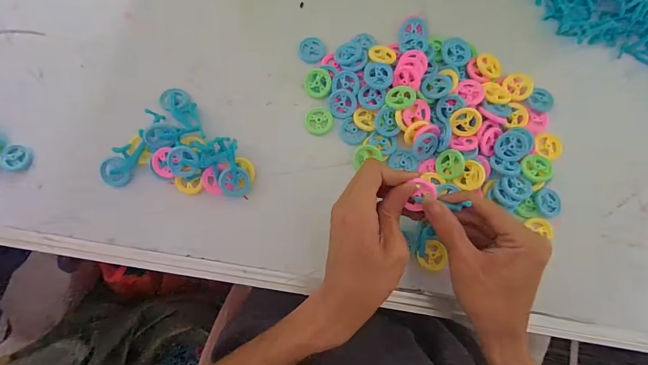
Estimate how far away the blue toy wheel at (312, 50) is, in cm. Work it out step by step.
Endpoints: (298, 51), (326, 51)
Actual size ≈ 3.1 cm
Size in the image = 326 - 298 = 28 px
Focal length ≈ 330 px
Depth = focal length × actual size / size in the image = 330 × 3.1 / 28 = 36.5 cm
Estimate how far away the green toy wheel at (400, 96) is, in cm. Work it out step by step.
Endpoints: (385, 97), (416, 97)
Actual size ≈ 3.2 cm
Size in the image = 416 - 385 = 31 px
Depth = focal length × actual size / size in the image = 330 × 3.2 / 31 = 34.1 cm
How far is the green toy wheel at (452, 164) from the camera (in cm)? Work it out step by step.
Endpoints: (450, 149), (450, 180)
Actual size ≈ 3.0 cm
Size in the image = 180 - 149 = 31 px
Depth = focal length × actual size / size in the image = 330 × 3.0 / 31 = 31.9 cm
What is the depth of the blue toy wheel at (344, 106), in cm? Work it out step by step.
Endpoints: (342, 89), (342, 119)
Actual size ≈ 3.1 cm
Size in the image = 119 - 89 = 30 px
Depth = focal length × actual size / size in the image = 330 × 3.1 / 30 = 34.1 cm
